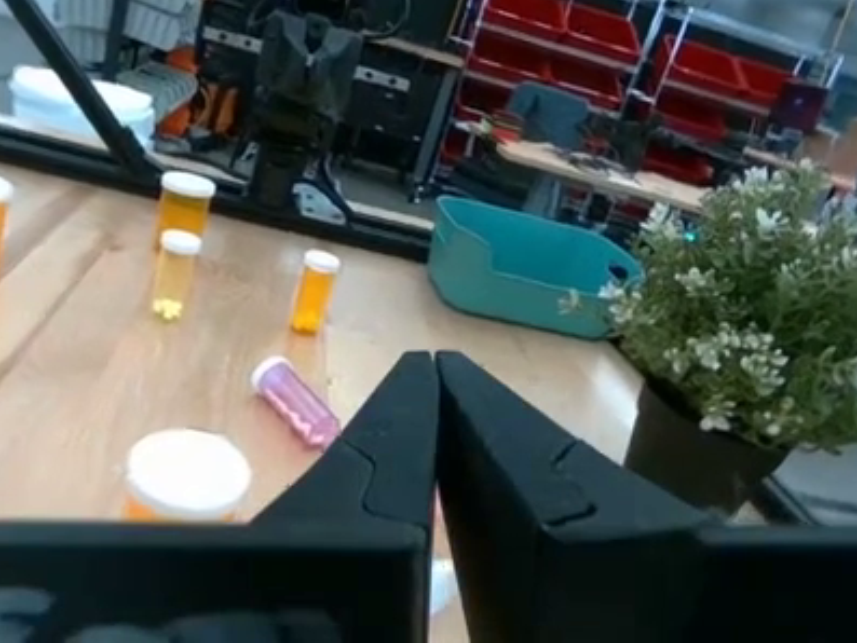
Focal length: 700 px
up or down in the cam view to aim at the pinkish bottle near (275, 380)
A) down B) up
A
Is the pinkish bottle near (275, 380) left or right of the gripper, and by how much?
A) right: 0.06 m B) left: 0.06 m
B
Current distance from fingertips to the white cap near (188, 480)?
A) 0.17 m B) 0.30 m
A
Say whether the plant near (782, 318) is less than 0.2 m from the pincer tips.
A) No B) Yes
A
Would the hand remain short of the pinkish bottle near (275, 380) following a 0.65 m forward move along its axis?
A) Yes B) No
B
